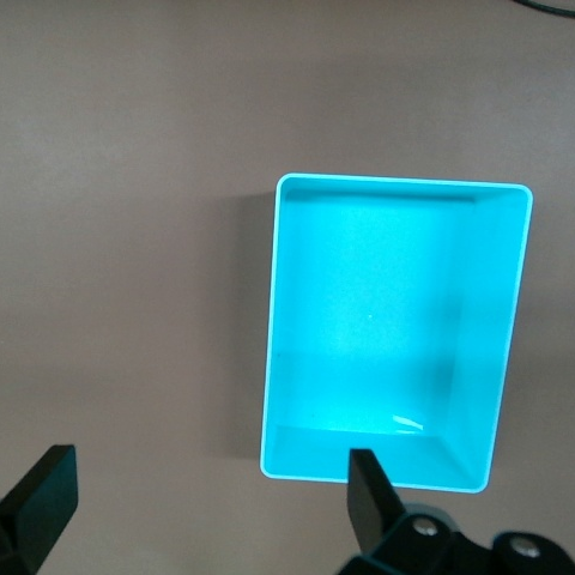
range to the turquoise bin @ (x=397, y=272) from gripper tips: 43.2 cm
